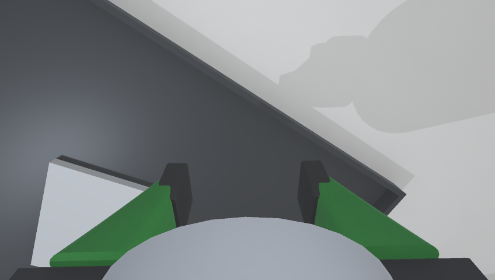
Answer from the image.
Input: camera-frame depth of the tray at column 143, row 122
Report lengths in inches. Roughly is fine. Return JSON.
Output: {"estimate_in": 6}
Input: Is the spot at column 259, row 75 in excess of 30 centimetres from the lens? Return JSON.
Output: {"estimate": false}
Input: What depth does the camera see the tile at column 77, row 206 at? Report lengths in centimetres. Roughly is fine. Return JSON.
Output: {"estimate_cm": 15}
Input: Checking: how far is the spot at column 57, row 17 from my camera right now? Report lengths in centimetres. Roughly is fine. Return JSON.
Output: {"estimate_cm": 13}
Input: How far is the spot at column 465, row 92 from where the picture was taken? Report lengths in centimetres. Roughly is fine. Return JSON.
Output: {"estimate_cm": 15}
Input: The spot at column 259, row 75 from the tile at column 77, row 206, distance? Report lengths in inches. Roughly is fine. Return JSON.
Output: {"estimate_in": 5}
